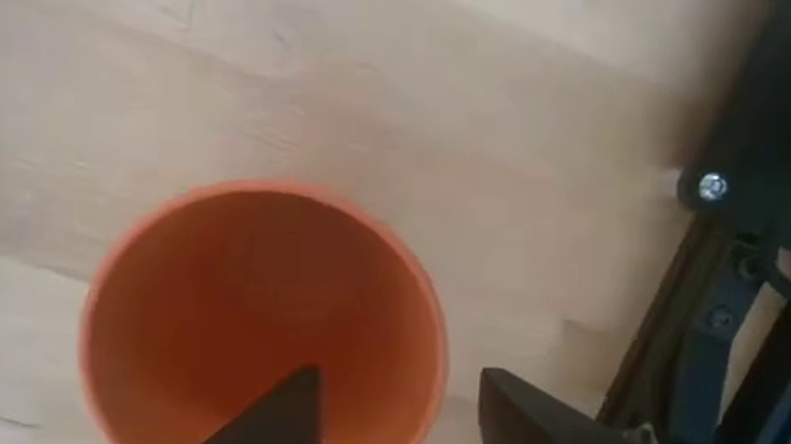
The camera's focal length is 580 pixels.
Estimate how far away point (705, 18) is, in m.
0.194
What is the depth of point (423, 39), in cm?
19.1
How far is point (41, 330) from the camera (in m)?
0.210
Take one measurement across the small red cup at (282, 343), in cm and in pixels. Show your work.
Real size ≈ 6.9 cm
Endpoints: (87, 304), (446, 377)
Size in pixels = √((446 − 87)² + (377 − 304)²) = 366 px
